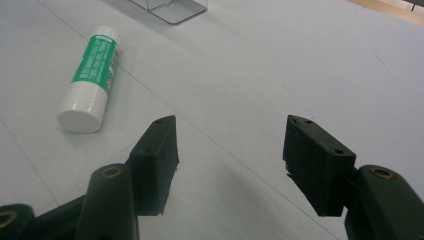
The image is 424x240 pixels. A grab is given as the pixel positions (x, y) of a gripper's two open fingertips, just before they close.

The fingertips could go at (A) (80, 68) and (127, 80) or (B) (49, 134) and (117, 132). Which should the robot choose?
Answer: A

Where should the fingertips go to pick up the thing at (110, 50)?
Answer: [[51, 93], [143, 94]]

